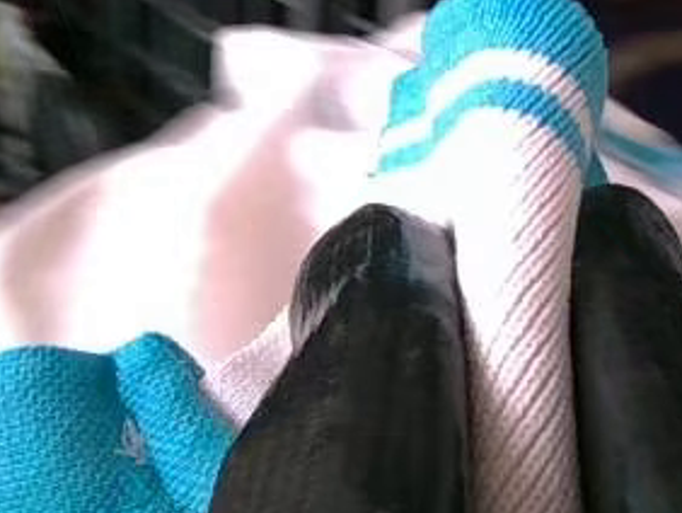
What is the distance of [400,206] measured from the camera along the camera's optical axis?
3.31 inches

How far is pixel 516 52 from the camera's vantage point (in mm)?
88

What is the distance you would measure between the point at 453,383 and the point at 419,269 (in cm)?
1.0

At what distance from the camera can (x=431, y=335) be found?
0.216 feet

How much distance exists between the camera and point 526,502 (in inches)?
2.56

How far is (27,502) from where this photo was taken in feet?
0.296

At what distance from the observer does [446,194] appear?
82 mm

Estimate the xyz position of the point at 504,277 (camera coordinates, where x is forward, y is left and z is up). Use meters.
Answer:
(0.073, -0.012, -0.001)

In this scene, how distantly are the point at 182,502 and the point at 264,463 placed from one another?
3.3 cm

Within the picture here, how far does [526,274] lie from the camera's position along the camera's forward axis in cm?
7.3

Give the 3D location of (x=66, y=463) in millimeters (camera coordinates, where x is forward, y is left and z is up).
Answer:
(91, 24, -18)

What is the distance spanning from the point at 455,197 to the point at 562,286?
0.040 ft

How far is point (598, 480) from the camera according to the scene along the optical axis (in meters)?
0.063

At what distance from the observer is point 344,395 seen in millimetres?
62

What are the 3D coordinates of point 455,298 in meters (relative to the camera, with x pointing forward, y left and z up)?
(0.073, -0.009, -0.003)
